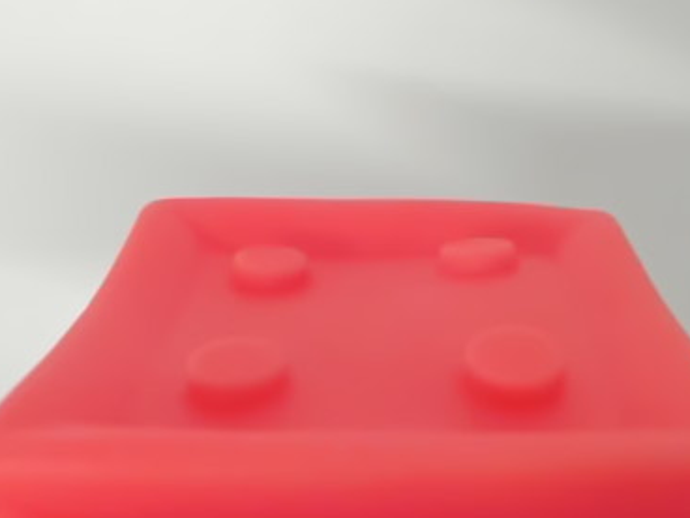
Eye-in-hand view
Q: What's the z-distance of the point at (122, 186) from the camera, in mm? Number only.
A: 201
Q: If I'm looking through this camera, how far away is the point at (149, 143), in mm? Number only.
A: 197
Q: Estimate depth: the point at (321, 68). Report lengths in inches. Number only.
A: 7.5
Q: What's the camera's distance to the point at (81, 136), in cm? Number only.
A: 19.8
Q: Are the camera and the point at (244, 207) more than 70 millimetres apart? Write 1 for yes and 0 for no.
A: 1
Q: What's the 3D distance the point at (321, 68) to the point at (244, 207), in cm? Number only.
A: 9.2
